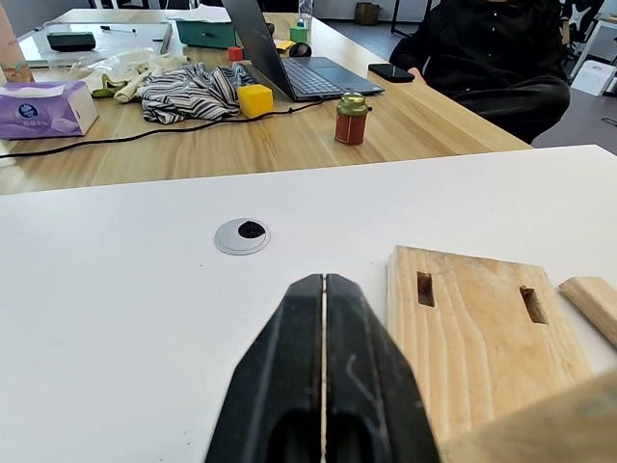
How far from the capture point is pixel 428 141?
535 mm

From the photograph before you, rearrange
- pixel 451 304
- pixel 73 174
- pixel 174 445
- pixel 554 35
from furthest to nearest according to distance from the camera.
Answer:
pixel 554 35
pixel 73 174
pixel 451 304
pixel 174 445

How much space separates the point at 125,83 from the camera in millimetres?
588

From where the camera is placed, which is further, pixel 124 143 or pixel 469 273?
pixel 124 143

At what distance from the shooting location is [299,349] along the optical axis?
2.50 inches

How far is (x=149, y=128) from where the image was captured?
0.496 meters

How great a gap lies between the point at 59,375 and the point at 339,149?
451 millimetres

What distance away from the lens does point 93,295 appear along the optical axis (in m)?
0.251

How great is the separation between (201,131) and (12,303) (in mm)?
367

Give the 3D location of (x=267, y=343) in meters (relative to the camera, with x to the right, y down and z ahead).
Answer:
(-0.011, 0.020, 0.065)

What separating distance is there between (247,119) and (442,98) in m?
0.484

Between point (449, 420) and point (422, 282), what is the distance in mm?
116

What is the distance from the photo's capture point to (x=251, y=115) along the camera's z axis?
0.551 meters

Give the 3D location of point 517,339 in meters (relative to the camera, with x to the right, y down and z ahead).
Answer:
(0.147, 0.062, 0.217)

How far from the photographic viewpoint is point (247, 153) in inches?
18.14

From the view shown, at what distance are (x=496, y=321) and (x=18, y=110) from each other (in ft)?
2.211

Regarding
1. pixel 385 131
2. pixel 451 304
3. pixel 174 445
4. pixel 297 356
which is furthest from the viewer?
pixel 385 131

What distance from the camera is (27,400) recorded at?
19.2 centimetres

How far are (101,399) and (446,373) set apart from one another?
232mm

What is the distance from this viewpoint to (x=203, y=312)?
0.811 feet

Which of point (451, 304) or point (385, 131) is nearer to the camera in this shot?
point (451, 304)

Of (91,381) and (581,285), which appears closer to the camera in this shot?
(91,381)

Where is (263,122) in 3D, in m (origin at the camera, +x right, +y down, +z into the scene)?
(-0.101, -0.247, 0.545)
